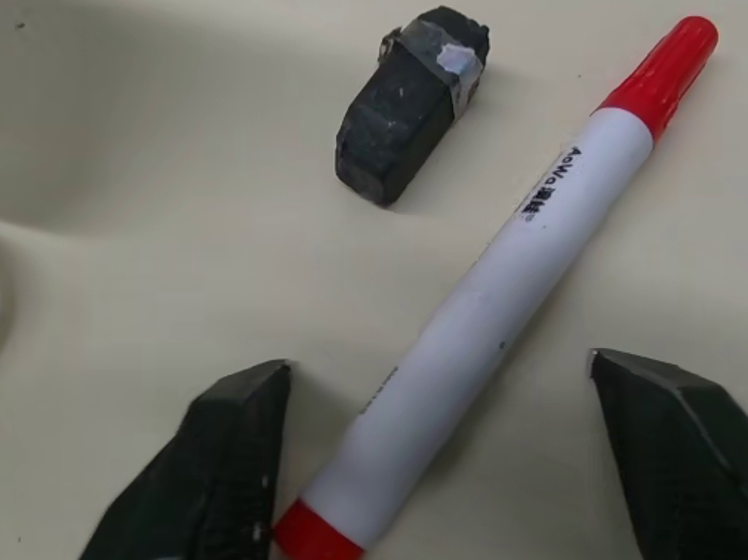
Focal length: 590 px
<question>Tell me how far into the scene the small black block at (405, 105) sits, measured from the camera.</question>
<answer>10 cm</answer>
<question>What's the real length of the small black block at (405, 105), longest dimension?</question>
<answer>4 cm</answer>
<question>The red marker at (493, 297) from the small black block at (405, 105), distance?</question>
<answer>4 cm</answer>
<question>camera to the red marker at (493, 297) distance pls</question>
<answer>10 cm</answer>
